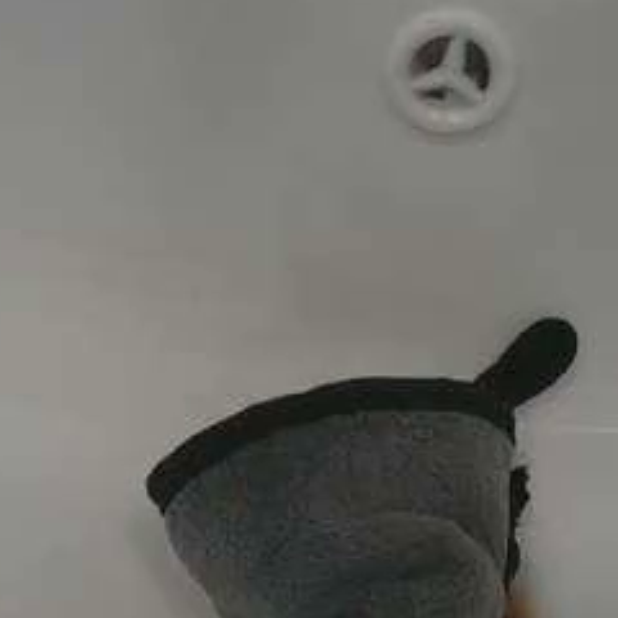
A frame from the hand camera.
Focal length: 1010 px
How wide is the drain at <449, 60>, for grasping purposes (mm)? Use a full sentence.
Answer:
The real-world width of the drain at <449, 60> is close to 27 millimeters.
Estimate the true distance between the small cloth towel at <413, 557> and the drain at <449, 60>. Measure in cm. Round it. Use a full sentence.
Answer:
The small cloth towel at <413, 557> and the drain at <449, 60> sit about 11 centimeters from each other.
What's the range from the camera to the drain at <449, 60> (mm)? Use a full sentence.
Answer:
The distance between the lens and the drain at <449, 60> is 212 millimeters.
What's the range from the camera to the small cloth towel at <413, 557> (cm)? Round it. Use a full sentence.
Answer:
The small cloth towel at <413, 557> appears at a camera distance of 18 centimeters.
